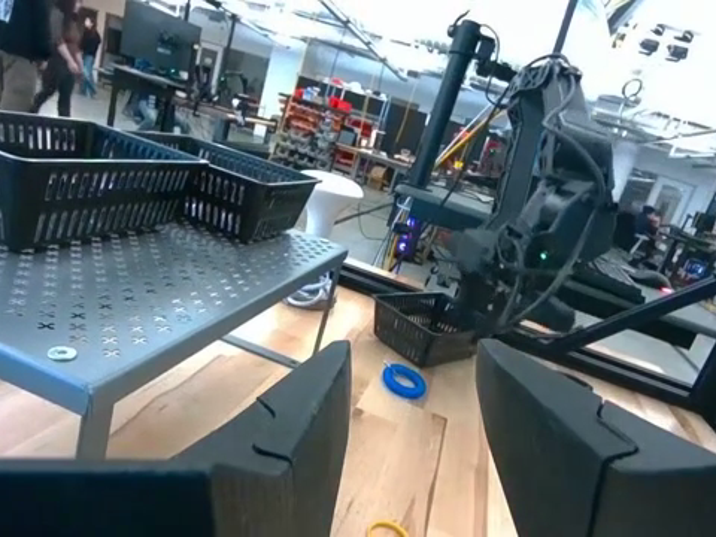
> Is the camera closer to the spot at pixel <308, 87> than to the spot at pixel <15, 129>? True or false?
false
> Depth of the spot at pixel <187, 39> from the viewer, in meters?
about 3.73 metres
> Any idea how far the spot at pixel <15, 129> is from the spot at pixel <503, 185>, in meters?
about 0.57 metres
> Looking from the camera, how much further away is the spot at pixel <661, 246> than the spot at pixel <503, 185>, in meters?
about 2.68 metres
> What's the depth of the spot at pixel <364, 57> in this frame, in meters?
about 3.80 metres
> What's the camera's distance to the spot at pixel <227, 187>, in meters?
about 0.39 metres
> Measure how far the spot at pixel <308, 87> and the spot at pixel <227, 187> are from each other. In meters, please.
about 3.86 metres
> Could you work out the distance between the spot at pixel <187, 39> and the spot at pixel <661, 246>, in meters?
about 3.84 metres
